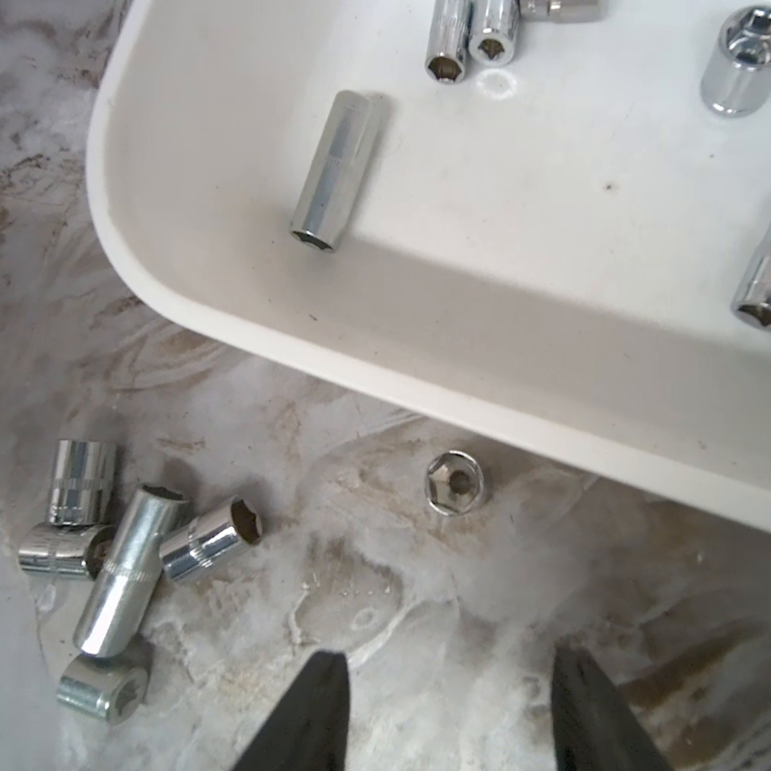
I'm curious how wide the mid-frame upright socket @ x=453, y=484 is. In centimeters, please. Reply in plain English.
Approximately 1.9 centimeters.
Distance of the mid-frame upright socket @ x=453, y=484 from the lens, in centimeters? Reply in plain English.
That's 16.6 centimeters.
